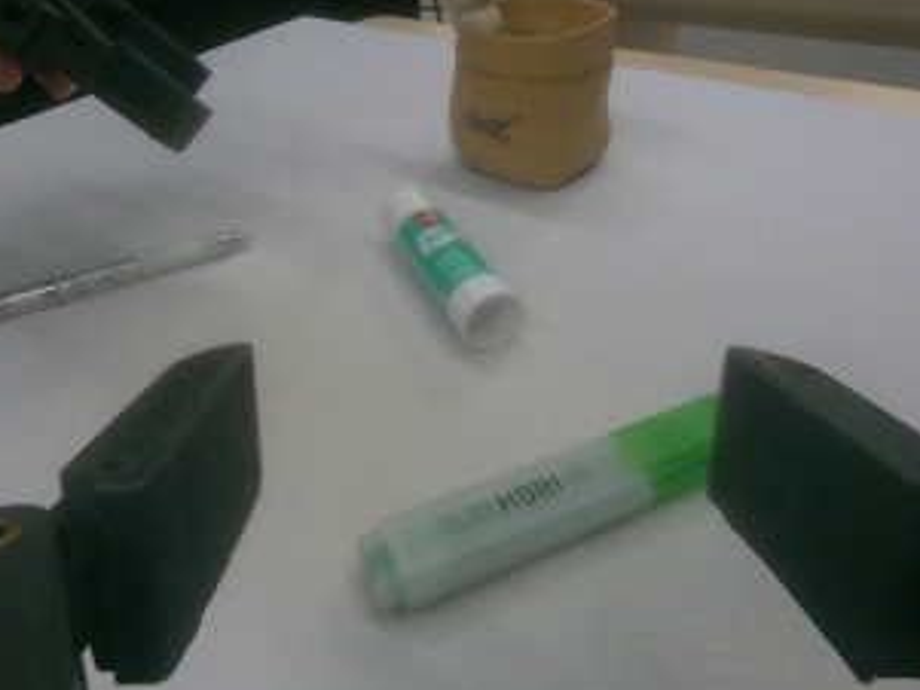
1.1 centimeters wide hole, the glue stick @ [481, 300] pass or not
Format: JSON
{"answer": false}
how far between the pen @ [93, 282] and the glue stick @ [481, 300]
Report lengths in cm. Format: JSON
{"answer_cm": 18.8}
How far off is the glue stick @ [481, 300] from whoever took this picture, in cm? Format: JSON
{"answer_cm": 24.1}
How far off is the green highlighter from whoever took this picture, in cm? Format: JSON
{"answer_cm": 17.6}
